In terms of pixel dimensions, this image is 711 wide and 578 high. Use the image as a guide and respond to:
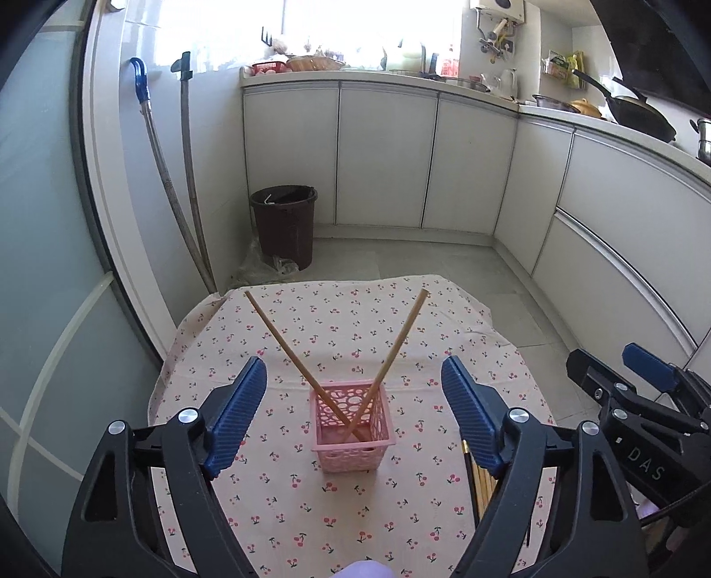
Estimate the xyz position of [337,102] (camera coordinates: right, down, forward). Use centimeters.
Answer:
(-7.0, -73.8, 89.8)

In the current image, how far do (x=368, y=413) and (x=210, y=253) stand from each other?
0.74 metres

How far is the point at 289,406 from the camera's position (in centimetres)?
34.7

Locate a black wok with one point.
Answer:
(640, 114)

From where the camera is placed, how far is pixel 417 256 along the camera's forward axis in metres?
1.22

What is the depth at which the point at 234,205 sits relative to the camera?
38.19 inches

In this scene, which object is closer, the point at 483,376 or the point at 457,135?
the point at 483,376

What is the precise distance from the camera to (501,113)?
89.7 centimetres

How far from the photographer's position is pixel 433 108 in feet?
2.99

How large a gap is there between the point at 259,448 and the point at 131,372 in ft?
0.79

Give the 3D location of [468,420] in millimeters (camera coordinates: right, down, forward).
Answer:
(40, 46, 83)

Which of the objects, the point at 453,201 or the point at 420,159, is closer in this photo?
the point at 420,159

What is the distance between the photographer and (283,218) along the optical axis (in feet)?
2.97

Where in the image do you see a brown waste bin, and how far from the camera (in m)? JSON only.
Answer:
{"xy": [285, 222], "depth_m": 0.918}

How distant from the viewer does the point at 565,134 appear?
2.106ft

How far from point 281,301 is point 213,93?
0.74m

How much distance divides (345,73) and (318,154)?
371mm

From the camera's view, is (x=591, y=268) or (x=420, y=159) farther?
(x=420, y=159)

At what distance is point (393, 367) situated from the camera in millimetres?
405
